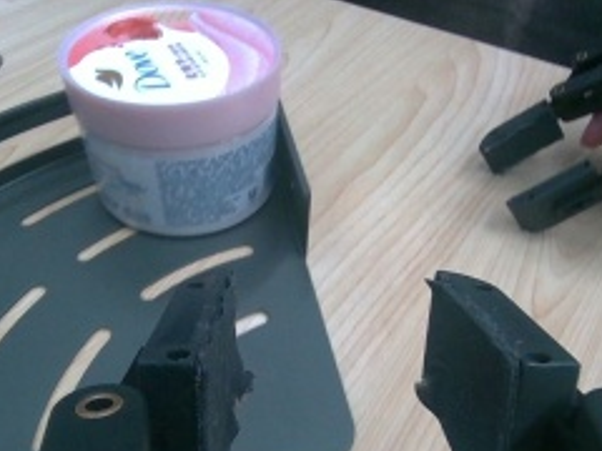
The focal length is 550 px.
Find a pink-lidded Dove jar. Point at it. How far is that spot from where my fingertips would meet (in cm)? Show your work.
Where the fingertips would meet: at (330, 334), depth ~ 11.4 cm
Pink-lidded Dove jar: at (171, 66), depth ~ 22.7 cm
Ahead = object depth - fingertip depth = 22.7 - 11.4 = 11.3 cm
Right of the fingertips ~ -5.6 cm
Down from the fingertips ~ -10.5 cm
Distance = sqrt(ahead**2 + right**2 + down**2) = sqrt(11.3**2 + (-5.6)**2 + (-10.5)**2) = 16.4 cm
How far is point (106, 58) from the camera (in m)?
0.231
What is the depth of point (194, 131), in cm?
21.8
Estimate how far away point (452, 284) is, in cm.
9.9
